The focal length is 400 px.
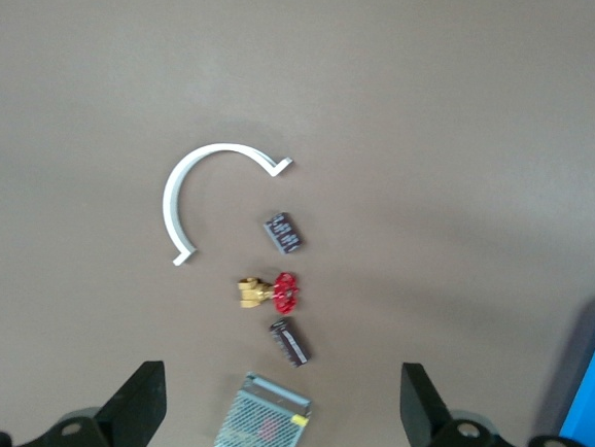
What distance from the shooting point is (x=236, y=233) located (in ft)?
1.725

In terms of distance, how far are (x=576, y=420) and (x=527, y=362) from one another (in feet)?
0.275

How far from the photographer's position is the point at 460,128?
471 mm

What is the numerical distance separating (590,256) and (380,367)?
29.7 centimetres

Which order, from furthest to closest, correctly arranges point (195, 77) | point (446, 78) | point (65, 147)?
1. point (65, 147)
2. point (195, 77)
3. point (446, 78)

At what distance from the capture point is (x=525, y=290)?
49.3 cm

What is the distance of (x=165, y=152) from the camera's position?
51.9cm

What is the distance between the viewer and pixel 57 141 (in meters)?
0.534

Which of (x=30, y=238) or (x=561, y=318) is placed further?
(x=30, y=238)

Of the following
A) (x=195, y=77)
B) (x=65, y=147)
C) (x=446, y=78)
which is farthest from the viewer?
(x=65, y=147)

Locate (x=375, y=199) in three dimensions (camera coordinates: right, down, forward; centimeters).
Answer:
(9.7, -3.0, 49.7)

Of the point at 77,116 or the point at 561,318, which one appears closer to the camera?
the point at 561,318

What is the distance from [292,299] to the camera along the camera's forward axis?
509 millimetres

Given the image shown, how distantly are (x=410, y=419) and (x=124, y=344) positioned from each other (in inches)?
21.06

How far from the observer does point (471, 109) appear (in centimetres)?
46.7

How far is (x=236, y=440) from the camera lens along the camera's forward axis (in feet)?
1.753

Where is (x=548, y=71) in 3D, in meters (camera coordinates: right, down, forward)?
(0.287, -0.174, 0.450)

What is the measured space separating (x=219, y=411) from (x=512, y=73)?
58.6 cm

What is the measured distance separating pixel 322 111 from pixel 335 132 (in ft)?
0.095

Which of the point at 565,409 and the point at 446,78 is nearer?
the point at 446,78

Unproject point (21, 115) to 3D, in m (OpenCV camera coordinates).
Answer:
(-0.364, -0.141, 0.534)

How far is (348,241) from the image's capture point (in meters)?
0.510

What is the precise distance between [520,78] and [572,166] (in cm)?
12.1
